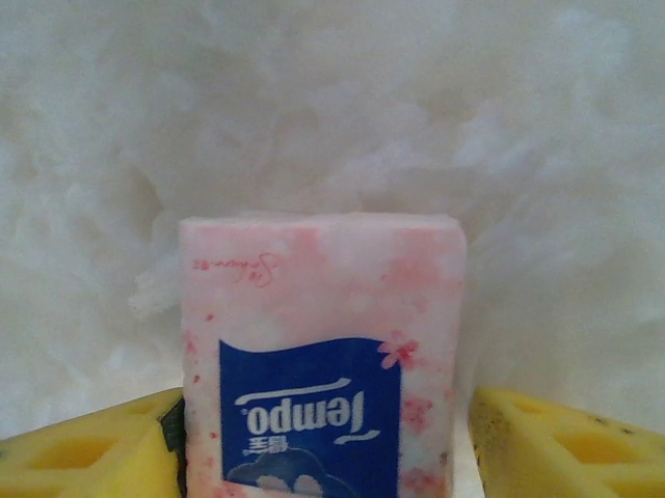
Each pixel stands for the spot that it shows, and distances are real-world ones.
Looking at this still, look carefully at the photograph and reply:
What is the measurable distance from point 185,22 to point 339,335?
0.09 metres

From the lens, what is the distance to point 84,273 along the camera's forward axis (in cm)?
11.1

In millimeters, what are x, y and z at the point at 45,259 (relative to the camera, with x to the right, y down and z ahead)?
(-81, 2, 114)

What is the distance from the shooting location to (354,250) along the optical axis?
6.8 cm

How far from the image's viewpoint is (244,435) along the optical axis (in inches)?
2.89

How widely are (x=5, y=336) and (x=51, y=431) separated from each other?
0.07 m

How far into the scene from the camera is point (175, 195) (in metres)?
0.10

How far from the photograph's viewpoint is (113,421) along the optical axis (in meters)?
0.07

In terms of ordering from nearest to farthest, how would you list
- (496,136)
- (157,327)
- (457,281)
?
(457,281) < (496,136) < (157,327)

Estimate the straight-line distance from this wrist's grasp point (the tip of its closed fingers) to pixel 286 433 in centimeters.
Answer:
2.4

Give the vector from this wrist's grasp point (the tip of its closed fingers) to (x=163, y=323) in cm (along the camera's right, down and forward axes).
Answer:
(-4.5, -1.7, 1.5)

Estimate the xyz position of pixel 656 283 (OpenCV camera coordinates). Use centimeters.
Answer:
(6.7, 0.6, 8.4)

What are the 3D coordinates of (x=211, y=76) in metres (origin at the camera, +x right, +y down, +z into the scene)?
(-0.030, -0.043, 0.099)

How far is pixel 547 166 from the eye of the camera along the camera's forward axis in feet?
0.28

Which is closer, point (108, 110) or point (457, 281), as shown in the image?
point (457, 281)

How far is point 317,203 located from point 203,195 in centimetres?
3.0

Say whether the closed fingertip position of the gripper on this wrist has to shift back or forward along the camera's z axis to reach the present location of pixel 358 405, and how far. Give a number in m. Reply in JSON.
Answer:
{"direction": "back", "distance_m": 0.024}

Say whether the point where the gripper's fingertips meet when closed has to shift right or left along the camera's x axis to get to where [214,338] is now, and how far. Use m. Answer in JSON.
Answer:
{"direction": "left", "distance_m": 0.022}

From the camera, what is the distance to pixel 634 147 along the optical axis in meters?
0.08

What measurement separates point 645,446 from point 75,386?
13.4cm

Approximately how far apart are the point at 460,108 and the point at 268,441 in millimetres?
78

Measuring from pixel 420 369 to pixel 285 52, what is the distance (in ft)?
0.25

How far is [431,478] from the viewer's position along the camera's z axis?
0.07 metres

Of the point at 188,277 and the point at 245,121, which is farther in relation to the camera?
the point at 245,121

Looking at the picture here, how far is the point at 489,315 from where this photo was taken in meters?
0.09

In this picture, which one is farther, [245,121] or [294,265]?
[245,121]

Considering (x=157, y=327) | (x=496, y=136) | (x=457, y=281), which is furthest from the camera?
(x=157, y=327)
